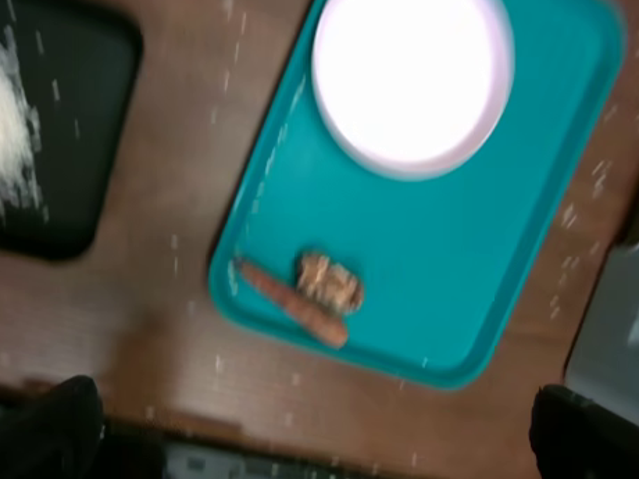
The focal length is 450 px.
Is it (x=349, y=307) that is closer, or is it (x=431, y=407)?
(x=349, y=307)

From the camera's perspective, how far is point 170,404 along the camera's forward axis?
0.399 m

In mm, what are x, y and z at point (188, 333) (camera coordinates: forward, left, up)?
(393, 114, -82)

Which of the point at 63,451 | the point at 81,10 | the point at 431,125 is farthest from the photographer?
the point at 431,125

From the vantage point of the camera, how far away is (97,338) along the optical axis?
37.3 cm

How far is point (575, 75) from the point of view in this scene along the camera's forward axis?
452mm

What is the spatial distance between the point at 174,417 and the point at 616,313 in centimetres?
46.1

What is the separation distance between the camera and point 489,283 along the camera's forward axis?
467mm

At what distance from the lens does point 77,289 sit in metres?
0.362

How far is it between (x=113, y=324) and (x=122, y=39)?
22.6 centimetres

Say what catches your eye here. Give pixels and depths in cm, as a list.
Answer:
- black tray (95, 129): 34.4 cm

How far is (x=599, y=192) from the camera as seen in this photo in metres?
0.487

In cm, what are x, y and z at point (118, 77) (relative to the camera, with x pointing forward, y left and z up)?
(34.2, 15.3, 12.4)

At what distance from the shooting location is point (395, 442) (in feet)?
1.544

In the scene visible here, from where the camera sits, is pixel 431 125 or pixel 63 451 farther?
pixel 431 125

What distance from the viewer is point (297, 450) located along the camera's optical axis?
1.449ft

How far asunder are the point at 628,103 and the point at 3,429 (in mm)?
584

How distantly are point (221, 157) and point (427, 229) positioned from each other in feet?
0.668
